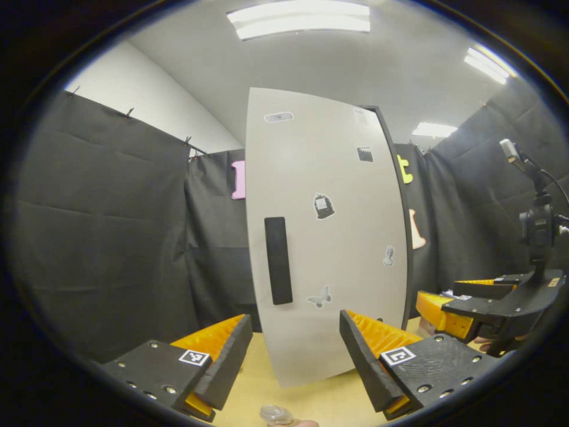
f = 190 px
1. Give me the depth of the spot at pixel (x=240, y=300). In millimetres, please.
749 millimetres, roughly.
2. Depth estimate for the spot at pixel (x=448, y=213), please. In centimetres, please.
Roughly 78.0 centimetres from the viewpoint.
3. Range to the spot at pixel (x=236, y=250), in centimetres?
79.7 centimetres.
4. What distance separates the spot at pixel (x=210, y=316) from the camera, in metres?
I'd estimate 0.744 metres.
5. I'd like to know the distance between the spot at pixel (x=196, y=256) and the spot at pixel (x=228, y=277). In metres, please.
My estimate is 0.197 metres.
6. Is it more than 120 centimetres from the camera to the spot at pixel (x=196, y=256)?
no
